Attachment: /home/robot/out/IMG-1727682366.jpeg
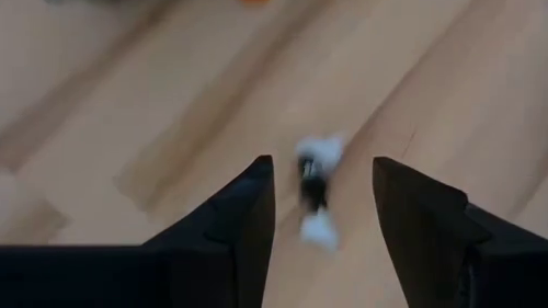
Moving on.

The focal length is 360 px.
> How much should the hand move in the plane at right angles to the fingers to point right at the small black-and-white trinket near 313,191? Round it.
Left 0 cm and down 7 cm.
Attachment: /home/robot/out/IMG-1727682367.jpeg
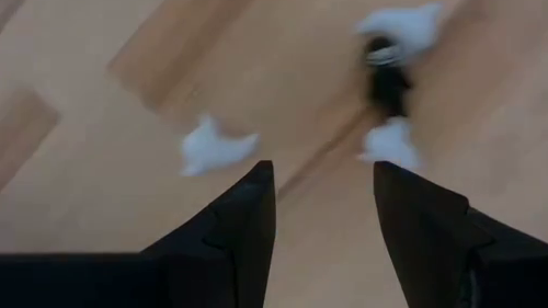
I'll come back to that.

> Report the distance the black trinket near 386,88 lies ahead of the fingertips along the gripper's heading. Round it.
5 cm.
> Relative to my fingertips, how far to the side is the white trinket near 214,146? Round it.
Left 5 cm.
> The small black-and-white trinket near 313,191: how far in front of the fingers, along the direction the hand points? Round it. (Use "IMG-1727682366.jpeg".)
10 cm.
